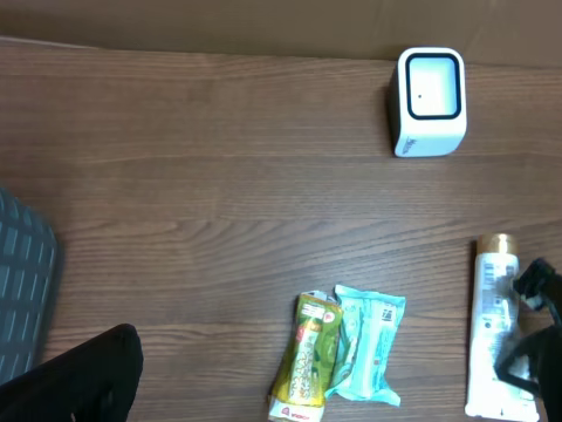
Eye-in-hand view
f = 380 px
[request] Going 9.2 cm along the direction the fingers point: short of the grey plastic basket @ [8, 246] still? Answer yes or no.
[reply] yes
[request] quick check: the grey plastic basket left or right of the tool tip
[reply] left
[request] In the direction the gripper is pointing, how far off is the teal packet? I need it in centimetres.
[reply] ~28.0 cm
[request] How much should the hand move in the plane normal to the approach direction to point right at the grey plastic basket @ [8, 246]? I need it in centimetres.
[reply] 28.4 cm to the left, 9.9 cm down
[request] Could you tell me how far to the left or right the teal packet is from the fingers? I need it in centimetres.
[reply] 4.4 cm to the right
